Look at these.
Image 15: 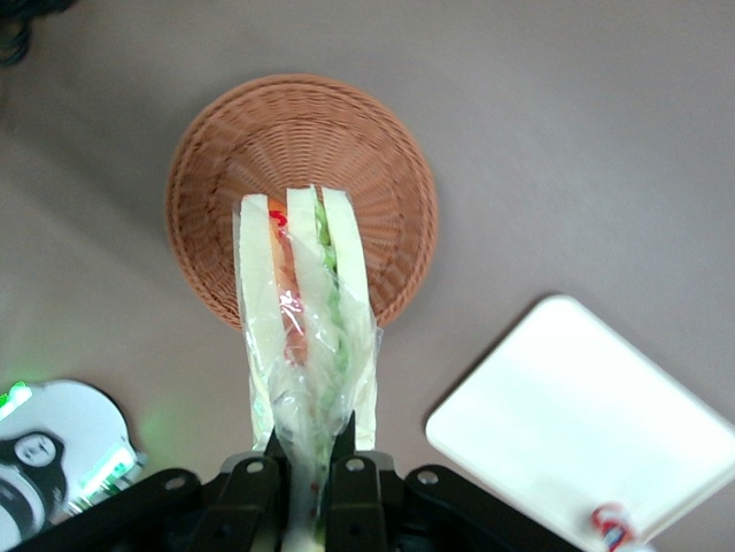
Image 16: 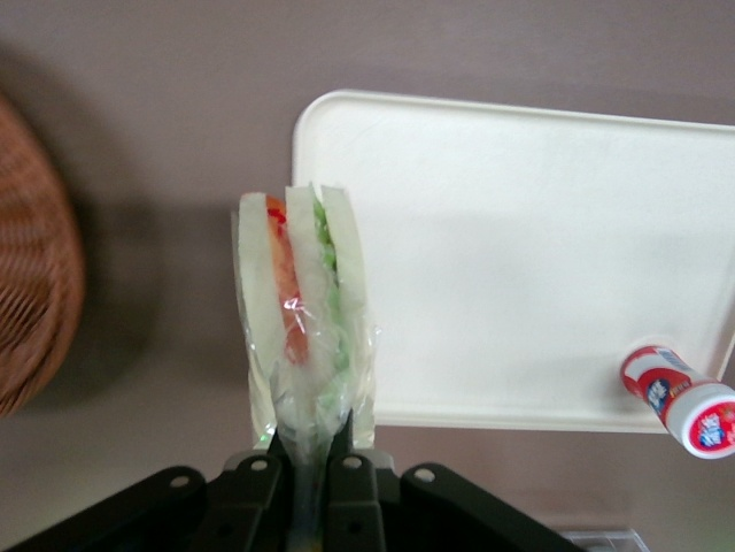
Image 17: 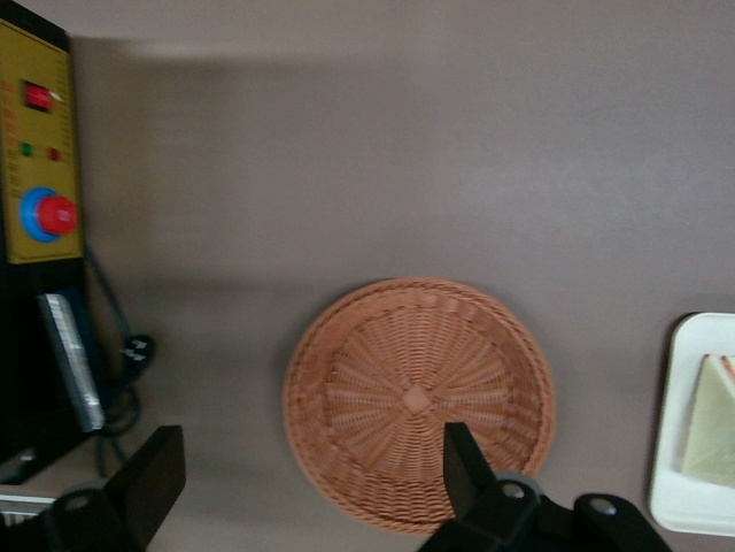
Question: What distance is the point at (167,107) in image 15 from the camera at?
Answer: About 49.8 centimeters.

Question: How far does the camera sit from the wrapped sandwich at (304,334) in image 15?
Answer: About 15.1 centimeters.

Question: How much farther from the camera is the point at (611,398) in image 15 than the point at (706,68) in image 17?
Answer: 11.7 centimeters.

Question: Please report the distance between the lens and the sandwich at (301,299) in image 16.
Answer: About 14.3 centimeters.

